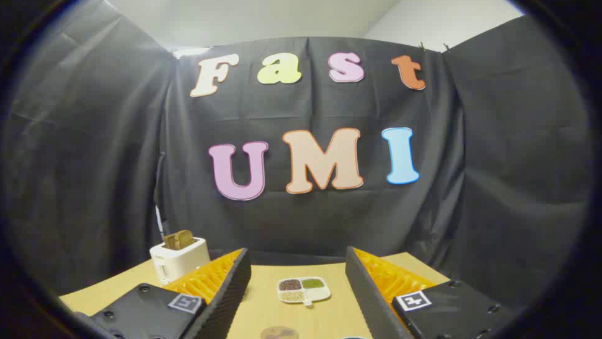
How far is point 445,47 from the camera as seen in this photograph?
2.885ft

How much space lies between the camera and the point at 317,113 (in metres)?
0.899

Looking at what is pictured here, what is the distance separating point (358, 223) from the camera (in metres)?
0.835

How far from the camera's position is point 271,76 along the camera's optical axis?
929 mm

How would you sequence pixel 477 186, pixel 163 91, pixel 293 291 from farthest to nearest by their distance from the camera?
pixel 163 91 > pixel 477 186 > pixel 293 291

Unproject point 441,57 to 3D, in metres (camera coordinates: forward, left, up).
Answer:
(0.907, -0.939, 0.871)

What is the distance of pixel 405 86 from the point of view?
91.4 centimetres

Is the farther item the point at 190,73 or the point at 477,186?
the point at 190,73

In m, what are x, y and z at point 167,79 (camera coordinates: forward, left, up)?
(0.910, 0.810, 0.626)

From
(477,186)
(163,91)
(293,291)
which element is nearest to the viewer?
(293,291)

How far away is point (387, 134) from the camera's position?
2.900 ft

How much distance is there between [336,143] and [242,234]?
0.621 m

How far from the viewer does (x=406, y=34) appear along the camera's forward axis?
1.254 metres

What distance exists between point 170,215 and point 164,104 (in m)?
0.692

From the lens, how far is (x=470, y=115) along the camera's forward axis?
802 millimetres

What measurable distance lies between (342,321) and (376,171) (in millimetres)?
706

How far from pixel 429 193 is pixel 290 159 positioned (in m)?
0.699

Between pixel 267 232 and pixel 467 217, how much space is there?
1025 mm

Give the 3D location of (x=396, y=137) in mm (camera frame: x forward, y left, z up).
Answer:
(882, -454, 179)

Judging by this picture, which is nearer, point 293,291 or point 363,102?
point 293,291

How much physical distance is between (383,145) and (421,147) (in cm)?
21.9

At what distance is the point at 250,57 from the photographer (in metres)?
0.951

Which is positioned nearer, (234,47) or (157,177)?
(157,177)
